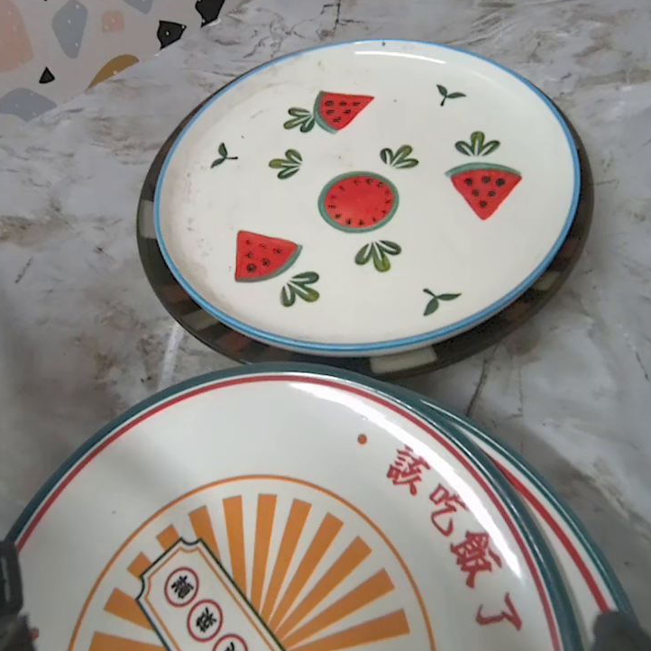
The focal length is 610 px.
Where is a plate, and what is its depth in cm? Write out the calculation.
Location: (366, 197)
Edges: (155, 198), (578, 198)
Size in pixels = 578 − 155 = 423 px
Actual size ≈ 20.3 cm
Distance from the camera = focal length × actual size ÷ size in pixels = 610 × 20.3 ÷ 423 = 29.3 cm
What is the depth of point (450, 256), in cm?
27.7
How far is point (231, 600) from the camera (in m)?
0.194
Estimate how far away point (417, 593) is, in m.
0.188
